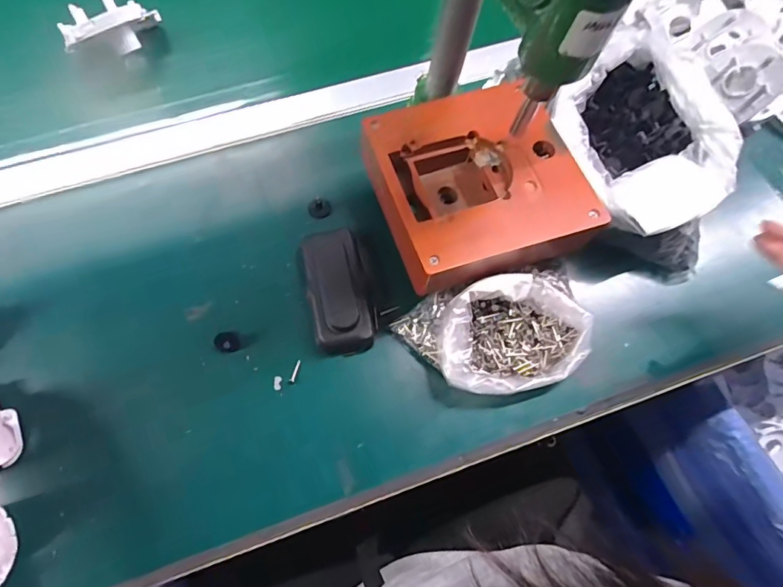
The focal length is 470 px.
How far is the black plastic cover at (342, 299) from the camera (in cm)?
39.2
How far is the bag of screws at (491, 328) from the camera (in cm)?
36.7
